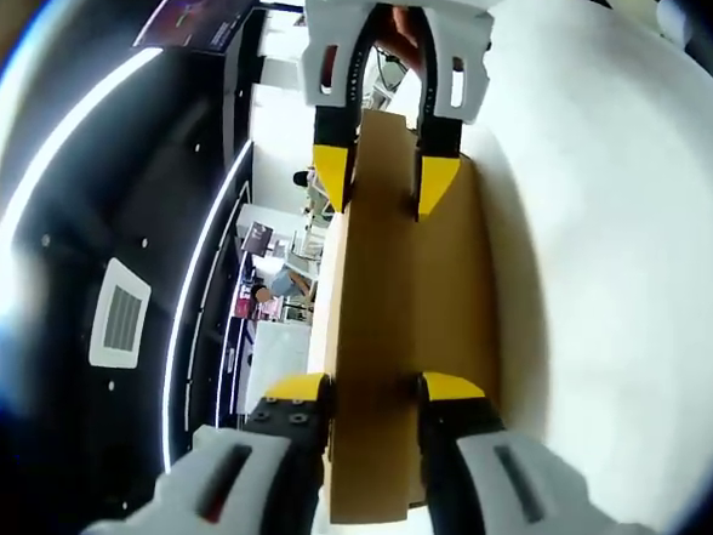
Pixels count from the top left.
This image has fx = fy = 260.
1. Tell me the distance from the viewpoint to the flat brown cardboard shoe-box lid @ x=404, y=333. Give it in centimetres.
12.8cm
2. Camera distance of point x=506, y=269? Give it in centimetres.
16.7cm
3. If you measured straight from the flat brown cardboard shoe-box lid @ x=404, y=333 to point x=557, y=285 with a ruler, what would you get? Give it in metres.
0.102m
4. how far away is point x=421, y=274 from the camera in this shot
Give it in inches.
5.7in
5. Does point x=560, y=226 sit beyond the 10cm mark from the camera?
yep
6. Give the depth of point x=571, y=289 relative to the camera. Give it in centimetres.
10.9cm
